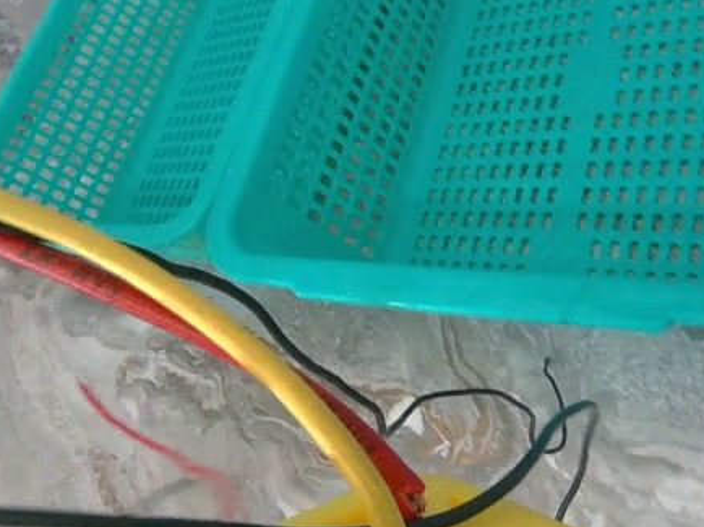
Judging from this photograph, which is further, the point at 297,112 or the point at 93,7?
the point at 93,7

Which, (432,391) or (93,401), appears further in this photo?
(93,401)

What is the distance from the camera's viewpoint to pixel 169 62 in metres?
0.56

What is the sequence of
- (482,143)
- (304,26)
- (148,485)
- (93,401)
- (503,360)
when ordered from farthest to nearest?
1. (93,401)
2. (148,485)
3. (482,143)
4. (304,26)
5. (503,360)

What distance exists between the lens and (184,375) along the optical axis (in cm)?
41.2

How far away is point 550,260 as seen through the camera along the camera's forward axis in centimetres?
31.1

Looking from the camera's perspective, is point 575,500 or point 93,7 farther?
point 93,7

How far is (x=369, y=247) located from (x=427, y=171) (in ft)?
0.20

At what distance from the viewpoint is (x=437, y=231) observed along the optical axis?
354mm

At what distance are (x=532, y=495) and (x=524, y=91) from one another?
0.736ft

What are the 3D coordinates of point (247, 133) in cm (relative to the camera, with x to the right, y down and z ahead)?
(-5.0, -6.2, 31.0)

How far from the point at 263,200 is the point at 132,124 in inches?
11.24

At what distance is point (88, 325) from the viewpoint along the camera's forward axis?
48.6 centimetres

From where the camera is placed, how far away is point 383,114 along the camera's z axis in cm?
36.7

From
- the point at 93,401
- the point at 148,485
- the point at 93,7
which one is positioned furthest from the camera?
the point at 93,7

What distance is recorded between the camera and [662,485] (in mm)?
247

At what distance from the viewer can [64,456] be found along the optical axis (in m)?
0.44

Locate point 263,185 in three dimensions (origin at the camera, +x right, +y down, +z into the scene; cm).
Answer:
(-4.1, -3.7, 30.5)

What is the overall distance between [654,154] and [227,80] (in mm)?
348

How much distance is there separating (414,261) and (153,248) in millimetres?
137

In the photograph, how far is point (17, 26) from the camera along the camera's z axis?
72.4 centimetres

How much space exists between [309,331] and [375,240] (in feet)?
0.22

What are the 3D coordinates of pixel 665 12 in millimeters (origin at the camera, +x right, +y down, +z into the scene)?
(174, -140, 339)
